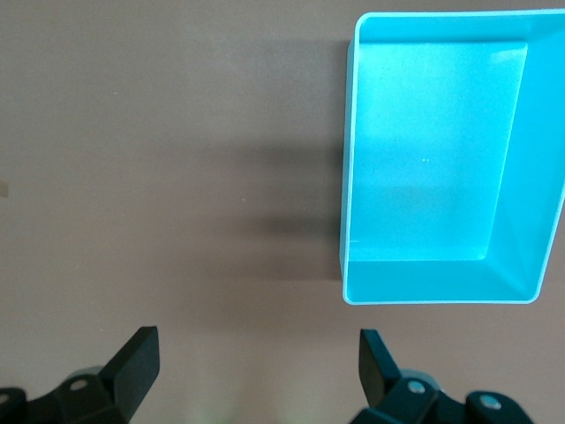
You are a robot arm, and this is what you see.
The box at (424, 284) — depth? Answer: I'd say 451 mm.
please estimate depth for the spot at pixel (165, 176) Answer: 474 mm or so.
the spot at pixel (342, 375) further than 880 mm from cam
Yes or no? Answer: no
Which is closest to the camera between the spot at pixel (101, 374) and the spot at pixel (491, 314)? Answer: The spot at pixel (101, 374) is the nearer one.
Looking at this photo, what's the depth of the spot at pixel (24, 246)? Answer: It's about 509 mm away.
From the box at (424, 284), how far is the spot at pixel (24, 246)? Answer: My estimate is 581 mm.
